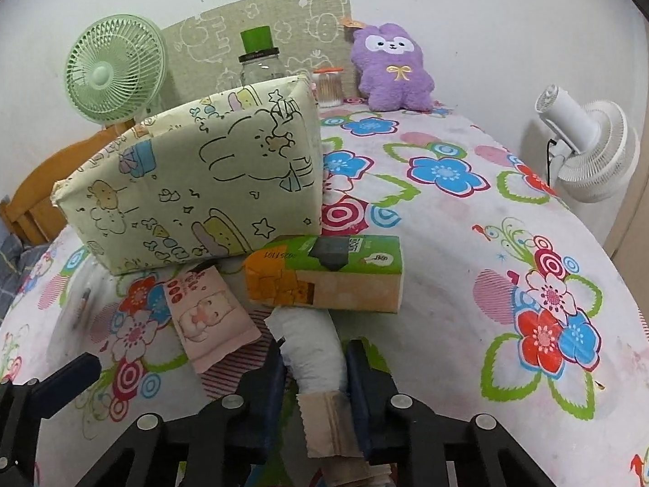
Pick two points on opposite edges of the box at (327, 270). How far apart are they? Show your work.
Physical size: about 7.2 cm
Edge pixels: (244, 266), (403, 274)
Apparent size = sqrt((403 - 244)^2 + (274 - 266)^2) = 159 px
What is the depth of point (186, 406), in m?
0.123
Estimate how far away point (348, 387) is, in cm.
10.1
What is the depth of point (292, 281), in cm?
12.2
